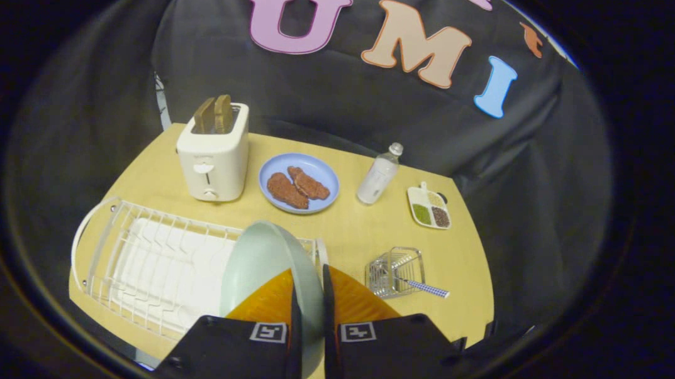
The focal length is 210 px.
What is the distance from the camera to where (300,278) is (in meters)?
0.105

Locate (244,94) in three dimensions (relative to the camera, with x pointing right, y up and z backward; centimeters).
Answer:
(-32.9, 39.9, -61.9)

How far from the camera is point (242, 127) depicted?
0.375 metres

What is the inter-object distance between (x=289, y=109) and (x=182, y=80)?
17.90 inches

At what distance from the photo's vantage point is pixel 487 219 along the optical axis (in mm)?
911

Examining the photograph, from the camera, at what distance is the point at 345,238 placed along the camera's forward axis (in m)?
0.454

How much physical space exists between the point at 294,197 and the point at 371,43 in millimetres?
587

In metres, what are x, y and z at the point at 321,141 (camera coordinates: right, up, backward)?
(-0.063, 0.220, -0.804)

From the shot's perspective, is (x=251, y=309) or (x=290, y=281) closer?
(x=251, y=309)

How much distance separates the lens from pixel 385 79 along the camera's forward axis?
586mm

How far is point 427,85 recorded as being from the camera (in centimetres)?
58.6

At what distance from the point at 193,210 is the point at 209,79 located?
555mm

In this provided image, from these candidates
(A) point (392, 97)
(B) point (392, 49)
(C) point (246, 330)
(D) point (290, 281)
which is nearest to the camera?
(C) point (246, 330)

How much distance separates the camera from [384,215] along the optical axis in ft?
1.764

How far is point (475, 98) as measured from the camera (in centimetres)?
58.6

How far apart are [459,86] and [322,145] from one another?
618mm

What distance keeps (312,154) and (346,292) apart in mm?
573

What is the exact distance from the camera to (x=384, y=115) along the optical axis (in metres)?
0.696

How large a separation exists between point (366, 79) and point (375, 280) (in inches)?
26.04

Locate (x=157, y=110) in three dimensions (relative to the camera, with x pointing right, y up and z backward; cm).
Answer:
(-70.3, 36.5, -52.1)

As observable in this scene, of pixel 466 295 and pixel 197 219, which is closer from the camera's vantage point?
pixel 197 219

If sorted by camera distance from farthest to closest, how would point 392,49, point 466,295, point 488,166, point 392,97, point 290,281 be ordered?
1. point 488,166
2. point 392,97
3. point 392,49
4. point 466,295
5. point 290,281
